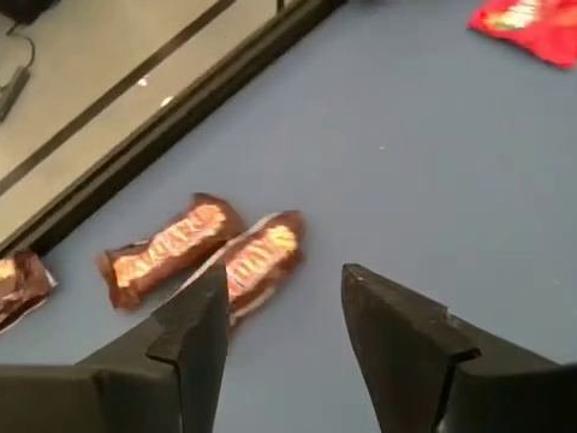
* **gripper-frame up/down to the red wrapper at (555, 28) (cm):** 8.7 up
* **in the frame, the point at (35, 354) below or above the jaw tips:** below
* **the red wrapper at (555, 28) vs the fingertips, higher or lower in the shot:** higher
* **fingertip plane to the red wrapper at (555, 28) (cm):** 18.1
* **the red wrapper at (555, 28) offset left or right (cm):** 18.8 to the right
